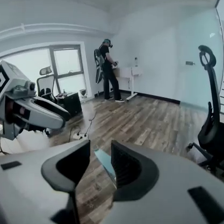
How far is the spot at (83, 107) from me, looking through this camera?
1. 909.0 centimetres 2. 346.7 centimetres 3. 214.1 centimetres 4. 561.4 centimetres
3

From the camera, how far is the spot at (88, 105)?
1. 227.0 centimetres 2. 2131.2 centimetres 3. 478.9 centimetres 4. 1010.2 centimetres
1

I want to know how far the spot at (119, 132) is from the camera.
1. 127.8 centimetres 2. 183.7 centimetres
1

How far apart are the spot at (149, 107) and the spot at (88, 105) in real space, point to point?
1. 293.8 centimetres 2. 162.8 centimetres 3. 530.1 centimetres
2

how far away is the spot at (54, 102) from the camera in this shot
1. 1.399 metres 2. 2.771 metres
1

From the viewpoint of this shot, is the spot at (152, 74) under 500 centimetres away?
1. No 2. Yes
2

